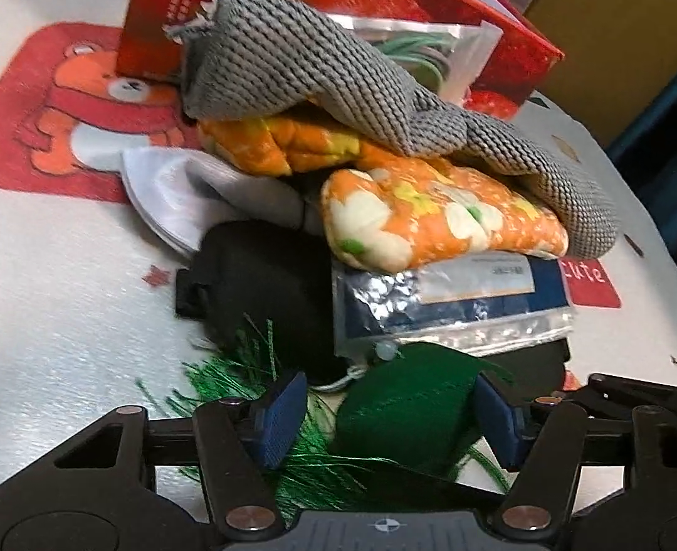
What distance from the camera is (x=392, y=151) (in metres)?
0.203

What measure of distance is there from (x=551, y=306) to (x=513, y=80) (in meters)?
0.177

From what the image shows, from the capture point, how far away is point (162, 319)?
0.182 metres

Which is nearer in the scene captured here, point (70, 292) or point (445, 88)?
point (70, 292)

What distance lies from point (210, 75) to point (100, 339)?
0.349 ft

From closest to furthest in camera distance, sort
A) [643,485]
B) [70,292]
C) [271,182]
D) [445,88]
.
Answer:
[643,485], [70,292], [271,182], [445,88]

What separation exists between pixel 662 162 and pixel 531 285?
0.668m

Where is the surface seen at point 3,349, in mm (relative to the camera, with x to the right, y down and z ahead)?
(-127, 28, 140)

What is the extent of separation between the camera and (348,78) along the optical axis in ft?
0.539

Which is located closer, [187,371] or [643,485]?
[643,485]

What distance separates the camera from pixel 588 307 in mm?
332

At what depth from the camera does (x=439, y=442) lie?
0.444ft

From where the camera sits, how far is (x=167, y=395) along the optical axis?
0.163 meters

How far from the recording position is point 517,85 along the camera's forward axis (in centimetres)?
31.9

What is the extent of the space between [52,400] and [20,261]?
62 mm

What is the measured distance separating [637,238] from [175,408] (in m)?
0.537

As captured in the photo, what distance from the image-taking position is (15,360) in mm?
141

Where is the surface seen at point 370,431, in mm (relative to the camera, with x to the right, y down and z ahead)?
(10, 50, 144)

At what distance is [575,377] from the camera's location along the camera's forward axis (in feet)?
0.896

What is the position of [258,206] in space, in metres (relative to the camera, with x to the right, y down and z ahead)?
(-0.037, -0.032, 0.213)

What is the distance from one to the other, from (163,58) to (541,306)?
275mm

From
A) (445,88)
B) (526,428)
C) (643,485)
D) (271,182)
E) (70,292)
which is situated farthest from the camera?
(445,88)

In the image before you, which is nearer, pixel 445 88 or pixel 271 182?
pixel 271 182
